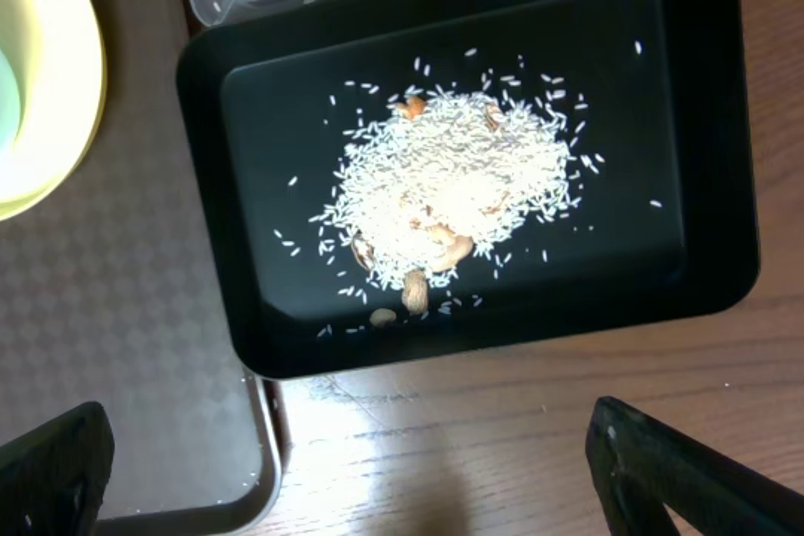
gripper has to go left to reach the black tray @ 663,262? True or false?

False.

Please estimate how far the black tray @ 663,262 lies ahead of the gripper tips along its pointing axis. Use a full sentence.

In the gripper's forward direction, the gap from the tips to the black tray @ 663,262 measures 18.2 centimeters.

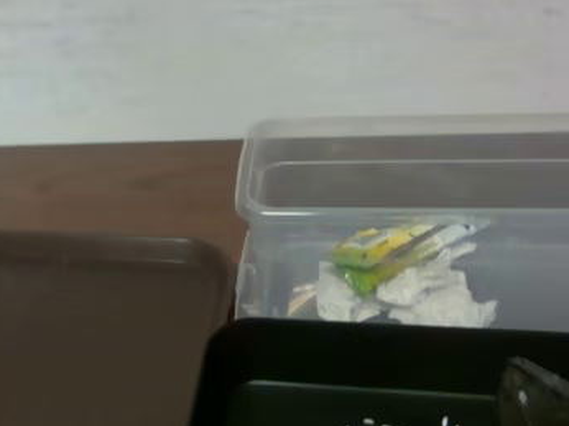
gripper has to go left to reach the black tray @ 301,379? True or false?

False.

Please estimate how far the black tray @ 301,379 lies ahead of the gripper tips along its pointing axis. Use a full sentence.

In the gripper's forward direction, the gap from the tips to the black tray @ 301,379 measures 16.8 centimeters.

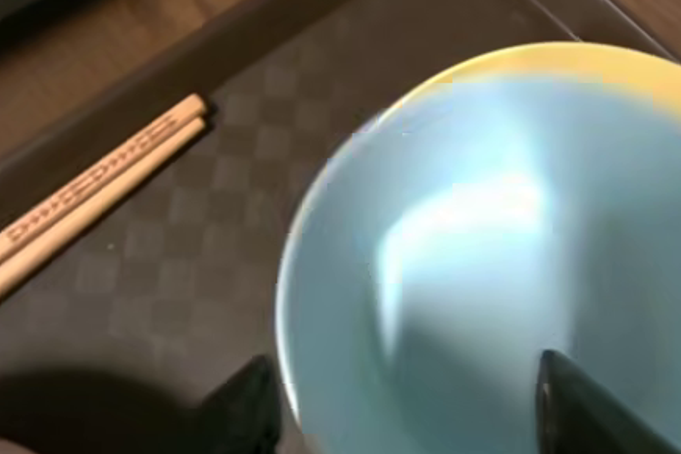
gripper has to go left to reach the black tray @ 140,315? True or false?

True.

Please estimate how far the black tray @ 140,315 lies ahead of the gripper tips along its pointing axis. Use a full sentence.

In the gripper's forward direction, the gap from the tips to the black tray @ 140,315 measures 5.9 centimeters.

